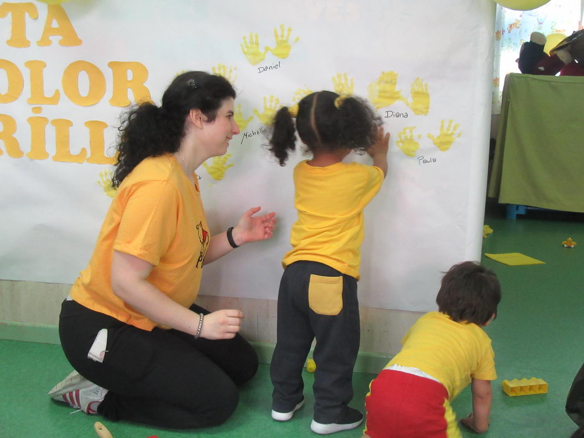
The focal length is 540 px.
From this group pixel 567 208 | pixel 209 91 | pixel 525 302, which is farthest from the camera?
pixel 567 208

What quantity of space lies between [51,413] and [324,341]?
0.78 metres

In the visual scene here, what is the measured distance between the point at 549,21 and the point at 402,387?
4.96 m

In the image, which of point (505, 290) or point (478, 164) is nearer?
point (478, 164)

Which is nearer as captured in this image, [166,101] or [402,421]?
[402,421]

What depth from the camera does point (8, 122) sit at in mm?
1769

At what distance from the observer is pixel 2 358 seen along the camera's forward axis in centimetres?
177

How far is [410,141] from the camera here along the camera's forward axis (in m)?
1.50

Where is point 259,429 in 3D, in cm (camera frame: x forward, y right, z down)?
(140, -9, 55)

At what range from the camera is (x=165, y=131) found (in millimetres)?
1391

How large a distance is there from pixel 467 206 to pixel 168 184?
32.2 inches

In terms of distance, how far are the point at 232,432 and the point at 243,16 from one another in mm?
1150

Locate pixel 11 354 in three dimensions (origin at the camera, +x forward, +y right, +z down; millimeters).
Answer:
(1802, -943, 455)

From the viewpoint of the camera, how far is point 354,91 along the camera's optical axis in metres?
1.51

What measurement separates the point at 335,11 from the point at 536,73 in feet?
10.5

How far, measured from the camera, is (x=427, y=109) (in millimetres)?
1473

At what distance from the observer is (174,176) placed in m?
1.34

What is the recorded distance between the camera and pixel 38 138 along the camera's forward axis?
5.78 ft

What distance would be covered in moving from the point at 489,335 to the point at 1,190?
5.87 feet

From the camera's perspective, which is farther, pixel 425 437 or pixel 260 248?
pixel 260 248

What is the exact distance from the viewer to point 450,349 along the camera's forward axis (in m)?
1.21

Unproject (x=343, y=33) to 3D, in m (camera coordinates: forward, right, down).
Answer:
(1.49, 0.14, -0.52)

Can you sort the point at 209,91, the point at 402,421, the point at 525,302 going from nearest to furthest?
the point at 402,421 < the point at 209,91 < the point at 525,302
